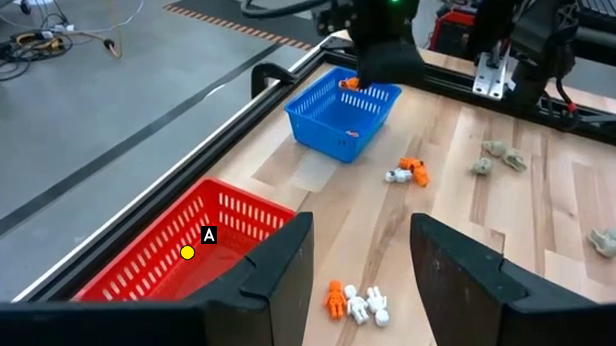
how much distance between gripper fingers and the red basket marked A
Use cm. 29.2 cm
